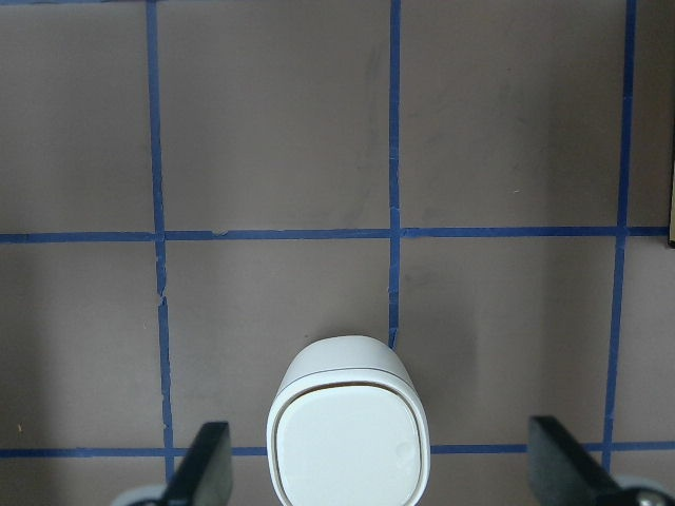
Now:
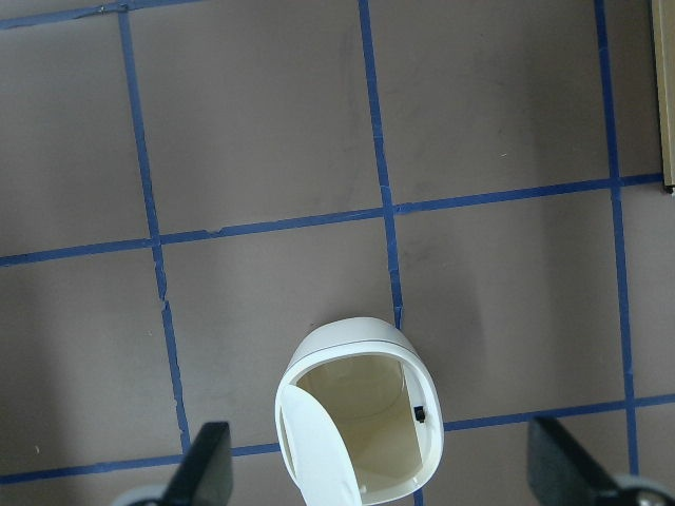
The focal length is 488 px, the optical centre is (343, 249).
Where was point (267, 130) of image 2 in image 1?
[284, 138]
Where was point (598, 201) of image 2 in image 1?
[602, 248]
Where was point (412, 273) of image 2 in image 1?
[412, 297]
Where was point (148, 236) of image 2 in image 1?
[152, 230]
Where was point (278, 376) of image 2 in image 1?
[270, 386]
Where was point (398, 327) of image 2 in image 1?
[391, 347]
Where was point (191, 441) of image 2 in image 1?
[177, 437]
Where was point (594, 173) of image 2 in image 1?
[602, 219]
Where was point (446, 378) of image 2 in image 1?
[432, 403]
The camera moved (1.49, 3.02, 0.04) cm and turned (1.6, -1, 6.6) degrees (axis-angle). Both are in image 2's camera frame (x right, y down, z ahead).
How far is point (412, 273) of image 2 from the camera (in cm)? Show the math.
In image 1: (412, 297)
Lens distortion: small
With the camera's turn undone = (412, 297) rotated by (-1.6, 1, -6.6) degrees = (427, 302)
Parallax in y = 302 - 273 = 29 px
Pixels from centre = 302 - 249 = 53 px
Depth = (focal length * move down - pixels from centre * move ahead) / parallax = (488 * 3.02 - 53 * 0.04) / 29 = (1473.76 - 2.12) / 29 = 1471.64 / 29 = 50.7 cm
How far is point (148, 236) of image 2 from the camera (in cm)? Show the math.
In image 1: (152, 230)
Lens distortion: small
With the camera's turn undone = (152, 230) rotated by (-1.6, 1, -6.6) degrees = (162, 265)
Parallax in y = 265 - 236 = 29 px
Pixels from centre = 265 - 249 = 16 px
Depth = (focal length * move down - pixels from centre * move ahead) / parallax = (488 * 3.02 - 16 * 0.04) / 29 = (1473.76 - 0.64) / 29 = 1473.12 / 29 = 50.8 cm
